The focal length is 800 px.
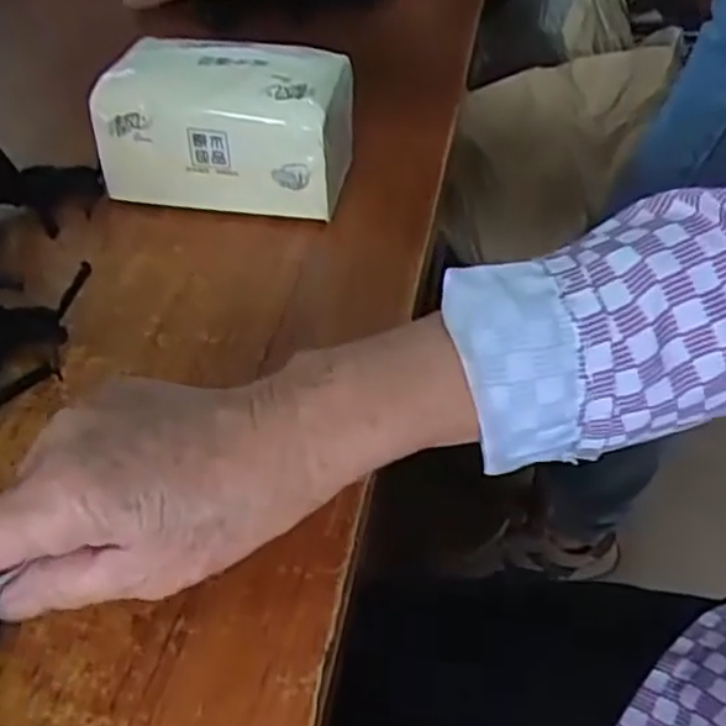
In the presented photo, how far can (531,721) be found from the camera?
0.490 meters

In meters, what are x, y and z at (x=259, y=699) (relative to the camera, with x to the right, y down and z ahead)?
(-0.034, 0.112, 0.267)

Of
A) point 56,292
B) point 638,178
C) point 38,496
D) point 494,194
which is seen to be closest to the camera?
point 38,496

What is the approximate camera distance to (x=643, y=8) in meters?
1.410

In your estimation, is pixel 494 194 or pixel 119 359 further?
pixel 494 194

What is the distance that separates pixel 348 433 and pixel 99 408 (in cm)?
8.6

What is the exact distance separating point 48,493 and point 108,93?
266 millimetres

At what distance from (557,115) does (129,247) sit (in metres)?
0.433

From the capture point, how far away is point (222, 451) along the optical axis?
0.261 meters

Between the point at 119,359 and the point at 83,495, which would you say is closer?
the point at 83,495

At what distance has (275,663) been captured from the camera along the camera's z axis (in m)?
0.275

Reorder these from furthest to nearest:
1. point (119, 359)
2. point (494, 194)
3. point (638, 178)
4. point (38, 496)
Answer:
point (494, 194)
point (638, 178)
point (119, 359)
point (38, 496)

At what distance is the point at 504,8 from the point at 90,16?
46.6 centimetres

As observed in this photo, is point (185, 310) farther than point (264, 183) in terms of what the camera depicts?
No

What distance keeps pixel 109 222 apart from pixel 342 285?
14.3 centimetres

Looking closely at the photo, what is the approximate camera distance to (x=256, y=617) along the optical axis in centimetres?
28.7

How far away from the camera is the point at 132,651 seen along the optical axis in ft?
0.915

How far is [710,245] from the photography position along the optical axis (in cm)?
28.7

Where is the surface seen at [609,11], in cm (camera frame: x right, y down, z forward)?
(24.1, -34.4, 77.0)

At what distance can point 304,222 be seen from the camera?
1.532 ft

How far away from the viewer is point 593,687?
1.598ft

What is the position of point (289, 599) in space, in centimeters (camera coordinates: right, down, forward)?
(-2.7, 8.6, 29.2)

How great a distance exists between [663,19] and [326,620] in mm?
1480
